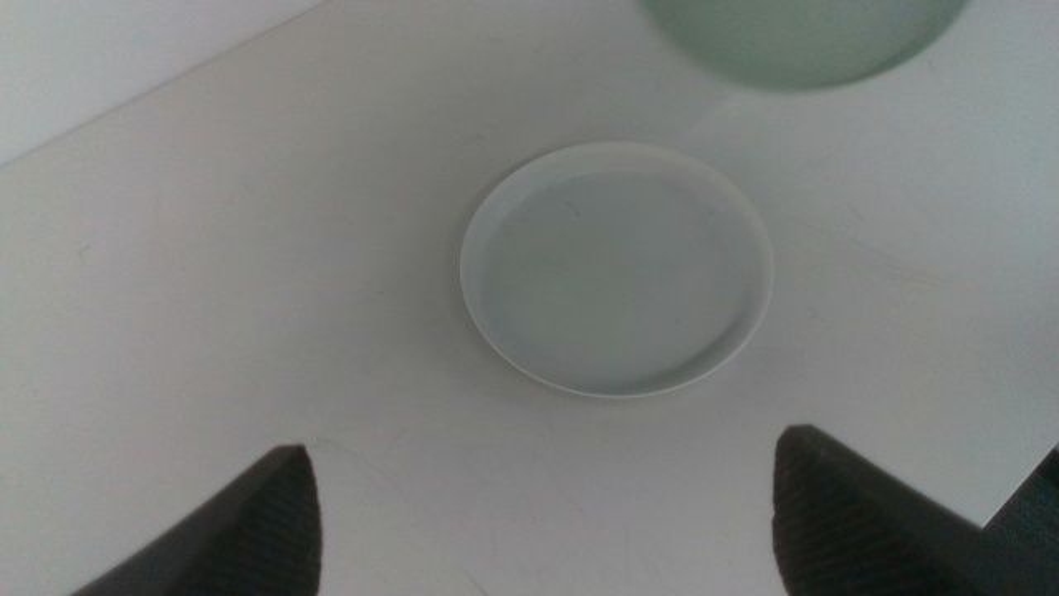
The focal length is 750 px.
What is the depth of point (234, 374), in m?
0.445
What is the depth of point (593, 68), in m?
0.599
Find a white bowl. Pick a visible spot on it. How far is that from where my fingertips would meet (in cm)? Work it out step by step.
Where the fingertips would meet: at (553, 493), depth ≈ 11.9 cm
White bowl: at (616, 270), depth ≈ 46.4 cm
Ahead = object depth - fingertip depth = 46.4 - 11.9 = 34.5 cm
Right of the fingertips ≈ 5.0 cm
Down from the fingertips ≈ -4.8 cm
Straight-line distance = √(ahead² + right² + down²) = √(34.5² + 5.0² + (-4.8)²) = 35.2 cm
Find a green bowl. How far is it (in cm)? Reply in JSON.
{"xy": [795, 40], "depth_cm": 38.4}
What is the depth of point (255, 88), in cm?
59.8
